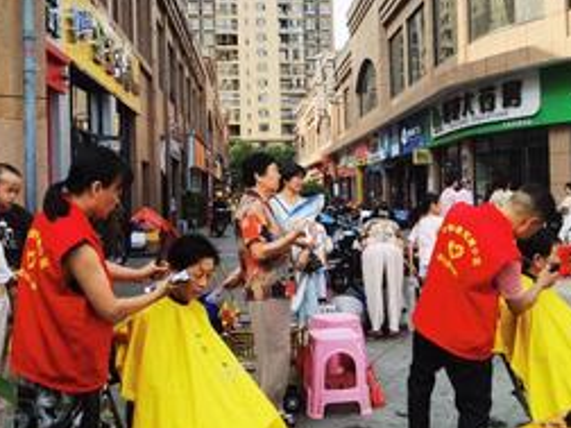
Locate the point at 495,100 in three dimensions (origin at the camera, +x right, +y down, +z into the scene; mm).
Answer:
(5759, -3118, 19572)

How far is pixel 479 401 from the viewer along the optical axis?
4.14 m

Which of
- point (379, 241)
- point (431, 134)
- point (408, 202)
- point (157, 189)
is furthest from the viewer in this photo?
point (408, 202)

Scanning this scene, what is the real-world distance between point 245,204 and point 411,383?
1.90 m

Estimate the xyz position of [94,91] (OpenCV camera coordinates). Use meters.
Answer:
(-3.07, -2.00, 11.99)

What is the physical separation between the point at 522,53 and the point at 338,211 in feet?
20.7

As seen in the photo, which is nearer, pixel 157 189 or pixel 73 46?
pixel 73 46

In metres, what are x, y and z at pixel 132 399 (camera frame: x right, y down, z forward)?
(-0.74, 0.90, 3.67)

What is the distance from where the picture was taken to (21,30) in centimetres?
723

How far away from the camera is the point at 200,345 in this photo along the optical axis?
11.7 ft

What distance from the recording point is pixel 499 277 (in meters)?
4.04

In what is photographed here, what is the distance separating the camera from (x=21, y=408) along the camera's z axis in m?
3.51

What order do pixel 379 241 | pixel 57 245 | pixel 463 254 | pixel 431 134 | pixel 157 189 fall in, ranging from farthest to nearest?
pixel 431 134 → pixel 157 189 → pixel 379 241 → pixel 463 254 → pixel 57 245

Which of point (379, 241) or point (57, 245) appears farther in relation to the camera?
point (379, 241)

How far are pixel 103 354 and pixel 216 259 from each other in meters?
0.82

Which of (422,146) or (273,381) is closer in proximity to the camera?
(273,381)

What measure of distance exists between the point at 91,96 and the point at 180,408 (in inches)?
367

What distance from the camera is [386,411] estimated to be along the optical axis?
5.93 m

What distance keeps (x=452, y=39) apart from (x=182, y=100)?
13.1 metres

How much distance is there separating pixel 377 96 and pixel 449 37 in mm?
11665

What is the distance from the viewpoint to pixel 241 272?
548 centimetres

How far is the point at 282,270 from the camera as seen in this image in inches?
212

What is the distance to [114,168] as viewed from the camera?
3.37 m
